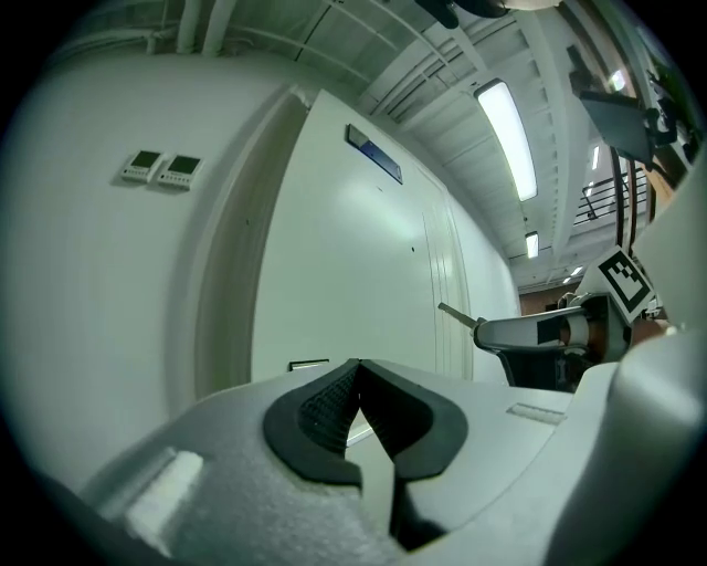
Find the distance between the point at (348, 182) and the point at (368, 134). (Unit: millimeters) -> That's roughly 336 mm.
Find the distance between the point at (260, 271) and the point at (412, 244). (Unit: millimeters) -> That's roughly 459 mm.
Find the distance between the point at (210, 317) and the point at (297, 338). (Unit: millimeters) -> That's roughly 152 mm.
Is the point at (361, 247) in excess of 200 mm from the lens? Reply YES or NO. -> YES
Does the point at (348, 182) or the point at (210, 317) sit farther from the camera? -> My answer is the point at (348, 182).
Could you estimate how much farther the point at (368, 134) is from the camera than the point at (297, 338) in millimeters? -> 270 mm, approximately.
